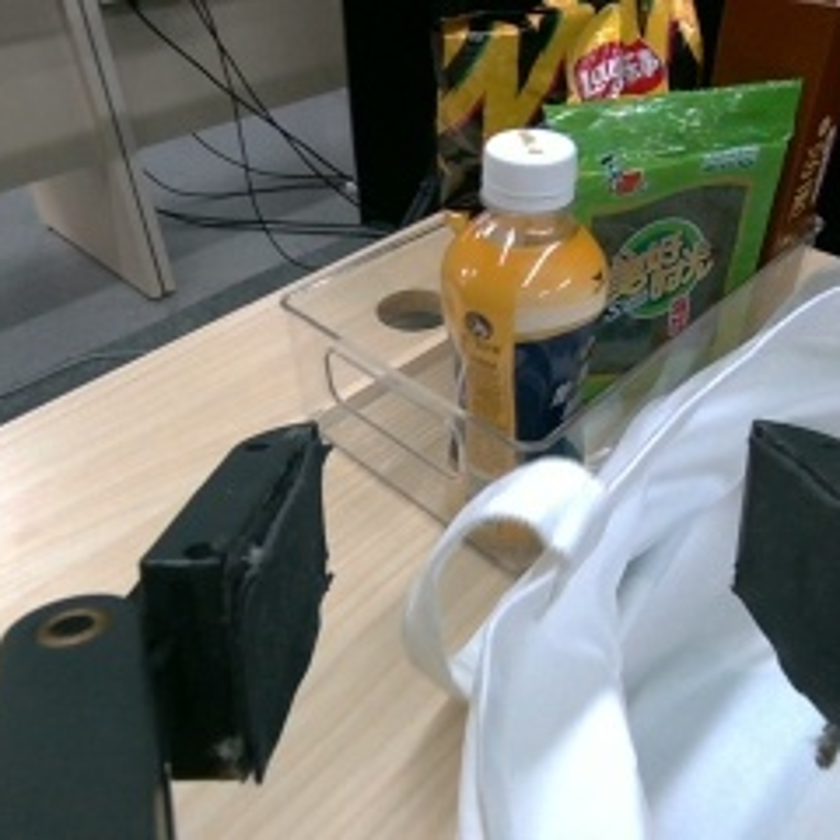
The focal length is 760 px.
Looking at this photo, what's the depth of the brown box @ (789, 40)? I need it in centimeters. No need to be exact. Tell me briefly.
Looks like 33 cm.

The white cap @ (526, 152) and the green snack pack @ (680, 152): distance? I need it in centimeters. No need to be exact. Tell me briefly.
12 cm

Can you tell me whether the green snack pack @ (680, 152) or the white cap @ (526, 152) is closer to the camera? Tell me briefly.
The white cap, it seems.

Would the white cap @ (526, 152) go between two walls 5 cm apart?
Yes.

